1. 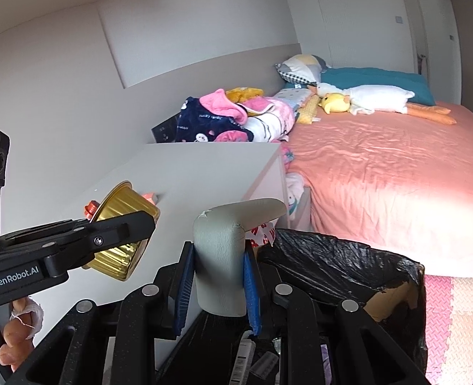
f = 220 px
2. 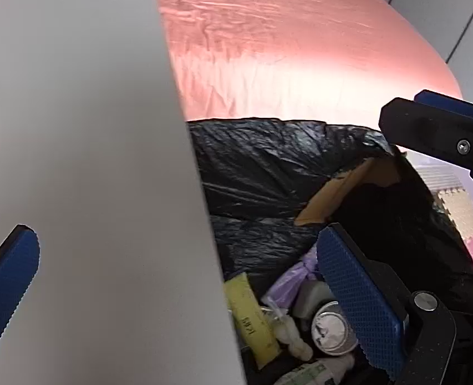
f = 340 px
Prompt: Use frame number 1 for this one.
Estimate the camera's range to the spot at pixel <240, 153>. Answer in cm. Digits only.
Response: 48.9

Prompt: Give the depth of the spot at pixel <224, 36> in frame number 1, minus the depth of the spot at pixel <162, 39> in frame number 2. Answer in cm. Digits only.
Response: 72.3

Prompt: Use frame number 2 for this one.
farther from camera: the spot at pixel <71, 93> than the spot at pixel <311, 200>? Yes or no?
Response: no

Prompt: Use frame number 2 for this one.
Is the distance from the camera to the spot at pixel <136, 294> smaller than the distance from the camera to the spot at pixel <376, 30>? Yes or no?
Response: yes

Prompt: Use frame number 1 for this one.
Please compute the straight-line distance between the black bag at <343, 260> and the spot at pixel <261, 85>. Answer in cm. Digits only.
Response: 142.7

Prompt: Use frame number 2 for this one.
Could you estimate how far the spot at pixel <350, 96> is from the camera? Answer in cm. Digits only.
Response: 105.8

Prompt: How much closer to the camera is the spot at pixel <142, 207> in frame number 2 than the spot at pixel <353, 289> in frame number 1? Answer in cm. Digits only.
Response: 15.5

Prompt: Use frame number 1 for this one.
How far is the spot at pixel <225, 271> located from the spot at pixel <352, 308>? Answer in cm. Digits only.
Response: 6.2

